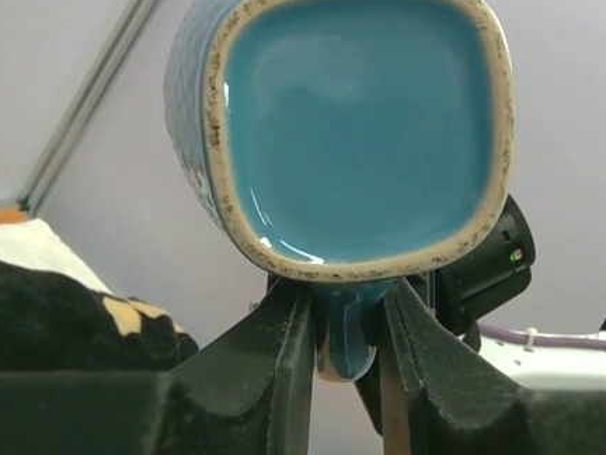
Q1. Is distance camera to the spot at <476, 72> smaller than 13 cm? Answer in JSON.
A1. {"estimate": true}

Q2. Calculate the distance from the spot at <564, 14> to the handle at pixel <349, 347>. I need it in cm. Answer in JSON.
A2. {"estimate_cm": 76.0}

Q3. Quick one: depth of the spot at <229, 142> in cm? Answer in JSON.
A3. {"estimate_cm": 9.5}

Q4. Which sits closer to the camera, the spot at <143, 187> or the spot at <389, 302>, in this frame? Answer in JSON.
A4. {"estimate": "spot at <389, 302>"}

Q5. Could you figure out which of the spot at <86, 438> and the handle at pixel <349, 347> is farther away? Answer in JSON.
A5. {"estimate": "handle at pixel <349, 347>"}

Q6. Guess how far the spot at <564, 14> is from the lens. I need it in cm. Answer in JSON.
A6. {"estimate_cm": 74.2}

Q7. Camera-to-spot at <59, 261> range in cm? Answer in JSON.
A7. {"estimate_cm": 87.2}

